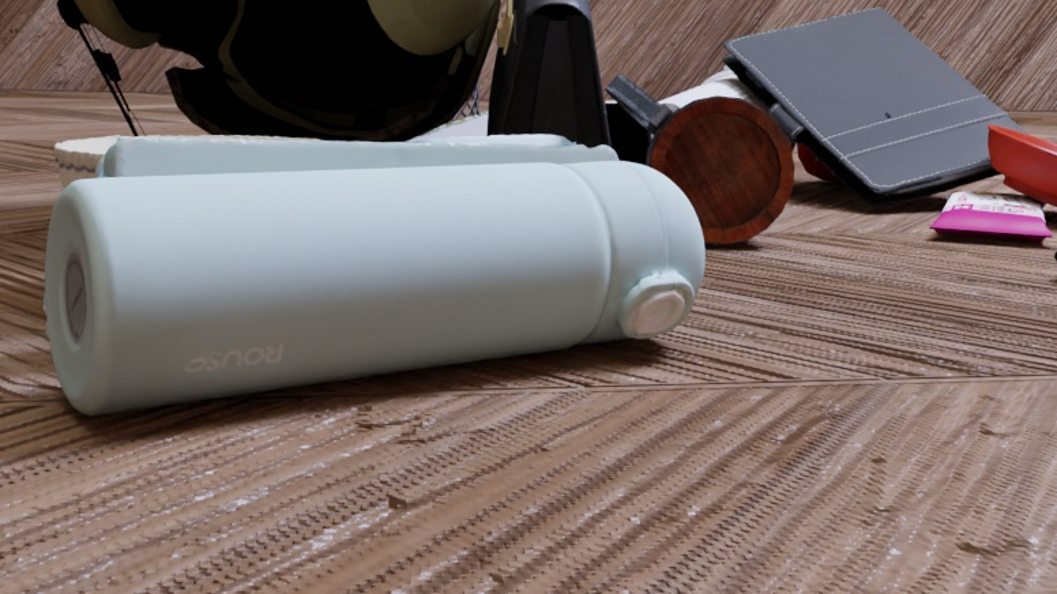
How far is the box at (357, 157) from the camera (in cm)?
46.4
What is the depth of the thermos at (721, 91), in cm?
98.3
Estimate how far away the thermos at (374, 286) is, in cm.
40.1
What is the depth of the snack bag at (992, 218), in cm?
81.5
